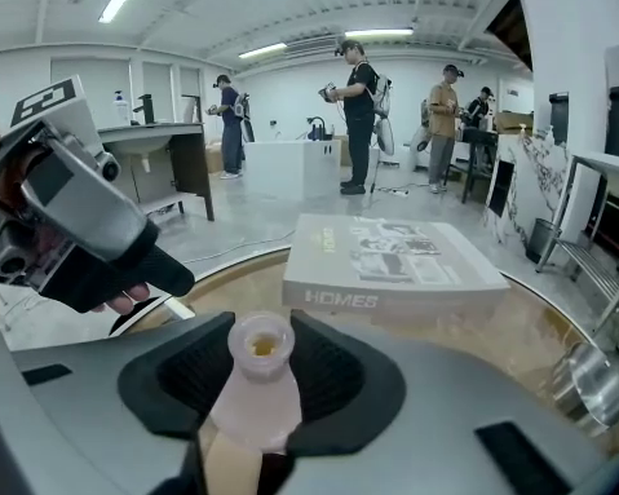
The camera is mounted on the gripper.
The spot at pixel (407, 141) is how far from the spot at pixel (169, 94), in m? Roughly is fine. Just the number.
5.7
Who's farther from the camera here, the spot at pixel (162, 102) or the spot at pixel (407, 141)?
spot at pixel (407, 141)
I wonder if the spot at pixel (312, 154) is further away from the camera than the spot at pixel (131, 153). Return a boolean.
true
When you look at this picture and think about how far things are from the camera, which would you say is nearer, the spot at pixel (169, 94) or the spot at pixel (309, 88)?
spot at pixel (169, 94)
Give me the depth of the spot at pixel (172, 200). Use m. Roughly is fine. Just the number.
1.2
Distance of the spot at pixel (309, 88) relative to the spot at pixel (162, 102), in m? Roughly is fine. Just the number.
3.7
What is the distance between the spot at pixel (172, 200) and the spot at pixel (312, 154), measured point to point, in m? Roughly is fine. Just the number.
1.4
